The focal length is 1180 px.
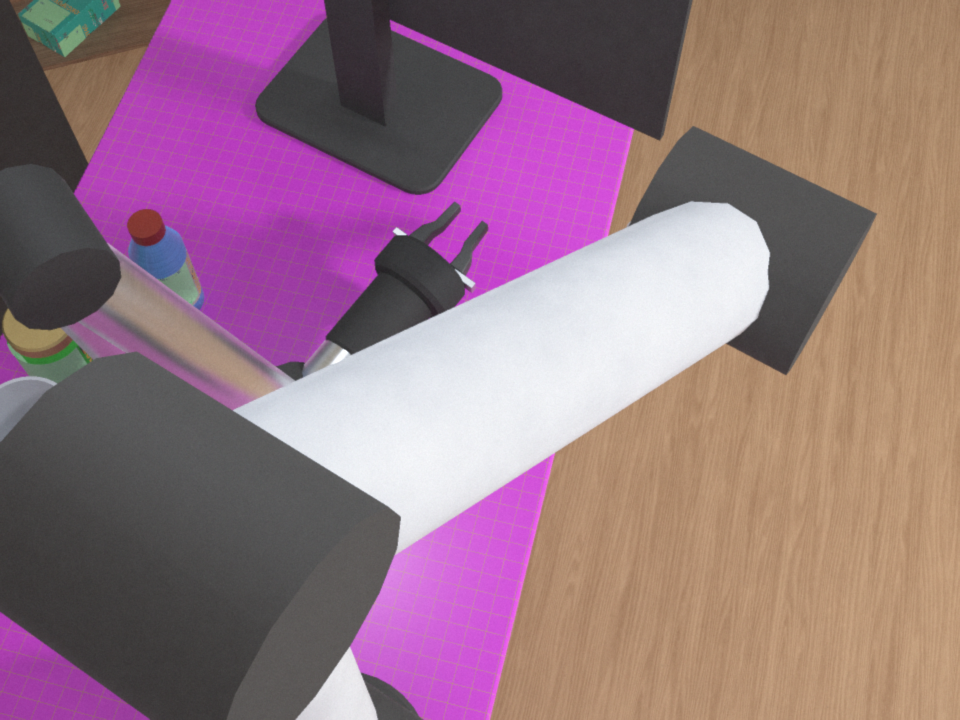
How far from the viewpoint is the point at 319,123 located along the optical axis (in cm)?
120.7

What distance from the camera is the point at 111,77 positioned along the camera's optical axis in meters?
2.36

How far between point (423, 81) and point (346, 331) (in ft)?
1.18

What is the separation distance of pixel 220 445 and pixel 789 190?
1.297ft

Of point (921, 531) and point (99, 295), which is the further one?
point (921, 531)

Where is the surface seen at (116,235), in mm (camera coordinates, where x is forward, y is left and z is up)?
(1155, 356, 122)

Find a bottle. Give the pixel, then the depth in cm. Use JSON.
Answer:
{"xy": [163, 255], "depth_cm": 102.5}

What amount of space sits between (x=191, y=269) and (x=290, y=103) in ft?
0.80

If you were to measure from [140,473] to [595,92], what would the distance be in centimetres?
71.7

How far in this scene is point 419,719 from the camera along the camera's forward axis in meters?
0.83

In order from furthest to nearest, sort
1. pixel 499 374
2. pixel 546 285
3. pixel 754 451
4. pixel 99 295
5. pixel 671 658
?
1. pixel 754 451
2. pixel 671 658
3. pixel 99 295
4. pixel 546 285
5. pixel 499 374

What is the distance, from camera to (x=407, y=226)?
1.16 meters

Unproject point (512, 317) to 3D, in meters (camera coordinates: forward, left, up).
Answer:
(0.539, -0.015, 0.019)

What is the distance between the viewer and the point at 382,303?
1.00 metres

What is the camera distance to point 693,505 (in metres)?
1.94

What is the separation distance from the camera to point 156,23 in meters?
2.41

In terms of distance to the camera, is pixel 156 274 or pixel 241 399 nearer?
pixel 241 399

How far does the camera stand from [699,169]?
0.68m
